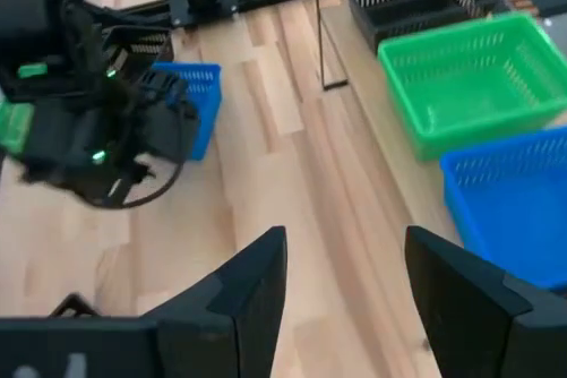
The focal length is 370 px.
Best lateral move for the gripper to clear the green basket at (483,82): left.
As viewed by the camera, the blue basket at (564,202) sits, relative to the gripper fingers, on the right.
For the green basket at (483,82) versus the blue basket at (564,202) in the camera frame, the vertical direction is up.
